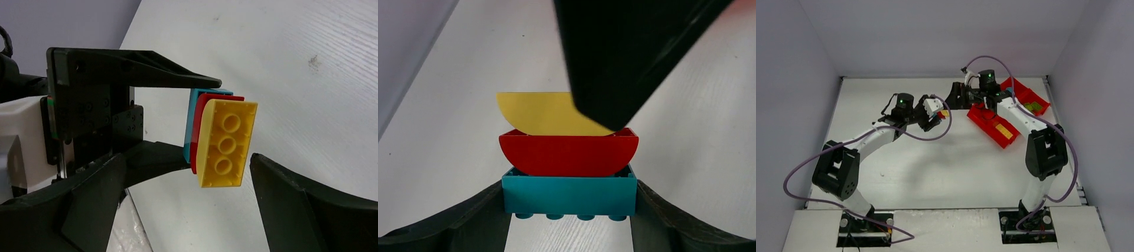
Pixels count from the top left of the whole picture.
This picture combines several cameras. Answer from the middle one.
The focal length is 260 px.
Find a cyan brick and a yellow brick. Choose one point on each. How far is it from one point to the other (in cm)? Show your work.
Cyan brick: pixel (569, 195), depth ~ 12.0 cm
Yellow brick: pixel (542, 111), depth ~ 11.2 cm
Difference in the image plane ~ 3.9 cm
Depth difference = 12.0 - 11.2 = 0.8 cm
Straight-line distance = sqrt(difference in the image plane**2 + depth difference**2) = sqrt(3.9**2 + 0.8**2) = 4.0 cm
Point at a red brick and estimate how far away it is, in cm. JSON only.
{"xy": [568, 152], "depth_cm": 11.6}
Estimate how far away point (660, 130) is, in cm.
27.8
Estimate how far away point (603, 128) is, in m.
0.112
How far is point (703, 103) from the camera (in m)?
0.272
